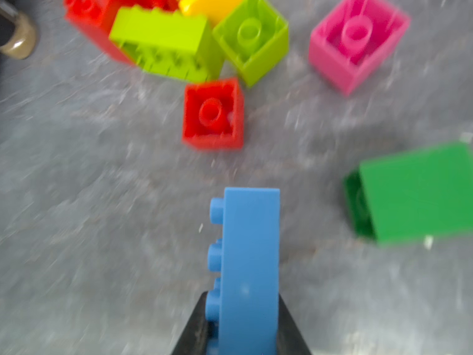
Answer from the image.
Operator: Is the red square brick located at [213, 113] leftwards compared to the claw? Answer yes or no.
Robot: yes
Operator: Looking down from my wrist, is the green brick located at [422, 194] off to my left? Answer yes or no.
Robot: no
Operator: Is the pink brick located at [357, 42] located on the left relative to the gripper in this image? Answer yes or no.
Robot: no
Operator: In gripper coordinates, how is the blue oblong lego brick located at [249, 258] offset from the fingertips in cm?
Robot: 0.4 centimeters to the right, 3.8 centimeters up, 1.1 centimeters back
Operator: How far forward, along the gripper's axis, is the green brick located at [422, 194] from the tips of the jaws in cm?
Robot: ~1.1 centimeters
Operator: Let me know the depth of the red square brick located at [213, 113]. Report lengths in cm.
Robot: ~12.2 centimeters
Operator: Project the fingertip-to-pink brick located at [357, 42] vector onto the approach axis: how long is it in cm?
Robot: ~6.7 centimeters
